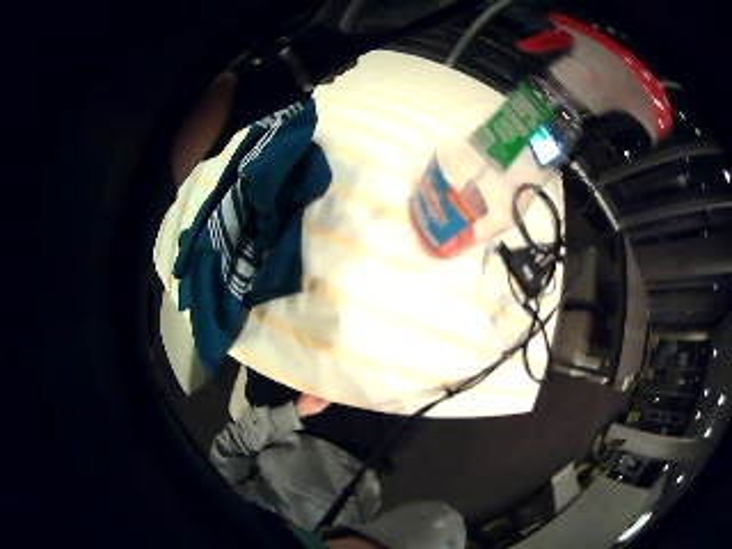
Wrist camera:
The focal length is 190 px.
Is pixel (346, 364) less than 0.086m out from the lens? nope
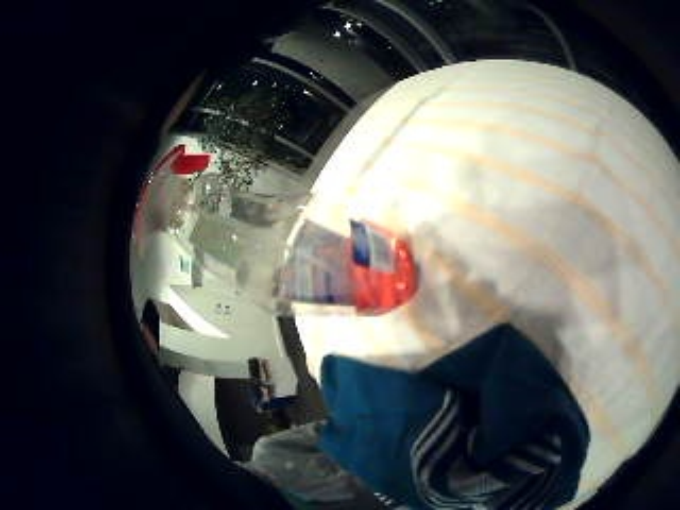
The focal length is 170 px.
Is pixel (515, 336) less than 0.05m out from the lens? nope
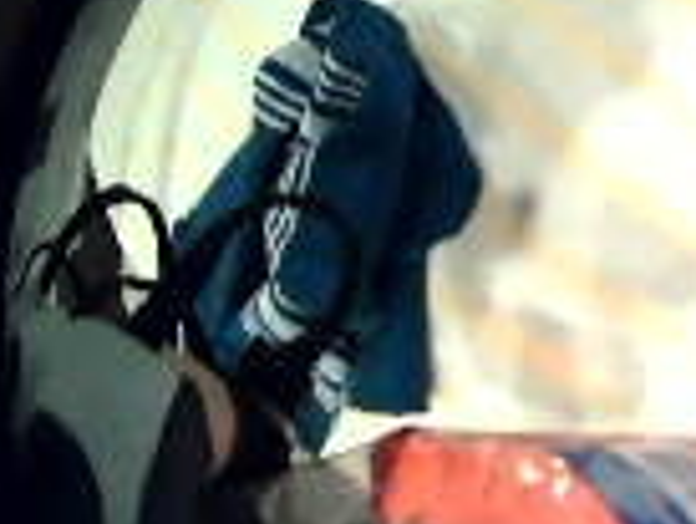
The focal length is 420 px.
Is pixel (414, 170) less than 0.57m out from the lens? yep
